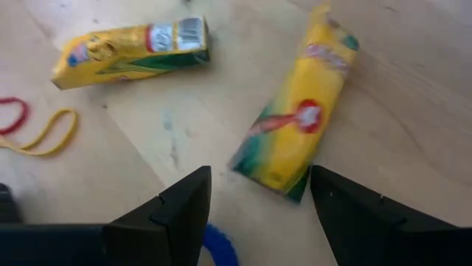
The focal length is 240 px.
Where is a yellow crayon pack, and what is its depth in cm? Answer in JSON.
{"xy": [131, 52], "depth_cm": 14.0}
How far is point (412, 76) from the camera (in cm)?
12.9
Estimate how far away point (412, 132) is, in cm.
11.8
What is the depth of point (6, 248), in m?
0.04
